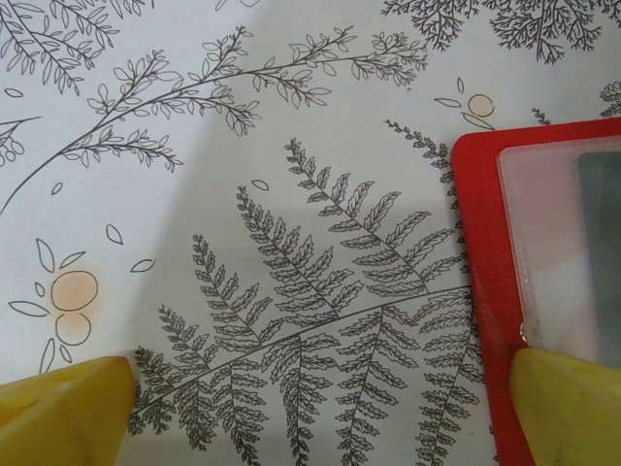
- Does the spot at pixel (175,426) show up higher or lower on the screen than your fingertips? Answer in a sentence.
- The spot at pixel (175,426) is lower in the frame.
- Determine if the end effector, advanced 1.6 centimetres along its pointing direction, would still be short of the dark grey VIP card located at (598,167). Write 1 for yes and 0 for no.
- 1
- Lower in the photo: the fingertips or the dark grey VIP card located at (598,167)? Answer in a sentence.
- In the photo, the fingertips appear lower than the dark grey VIP card located at (598,167).
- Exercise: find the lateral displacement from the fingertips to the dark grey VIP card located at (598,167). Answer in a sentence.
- Compared with the fingertips, the dark grey VIP card located at (598,167) sits off to the side by 0.072 metres right.
